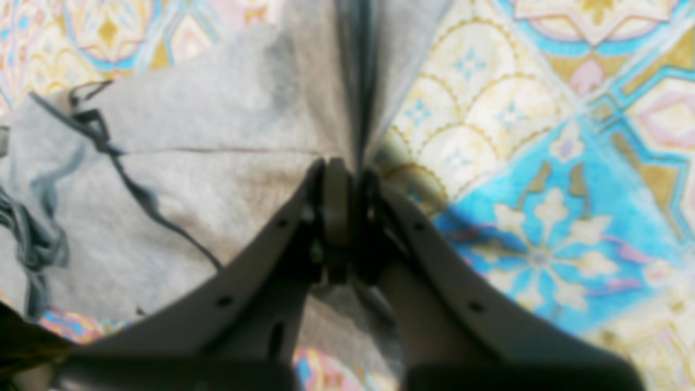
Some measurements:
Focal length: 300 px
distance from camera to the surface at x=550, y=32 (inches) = 4.6
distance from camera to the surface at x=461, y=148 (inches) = 5.5
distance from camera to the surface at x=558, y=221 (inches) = 5.3
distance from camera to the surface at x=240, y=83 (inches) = 5.5
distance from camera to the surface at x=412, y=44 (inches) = 4.9
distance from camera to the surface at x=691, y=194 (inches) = 4.7
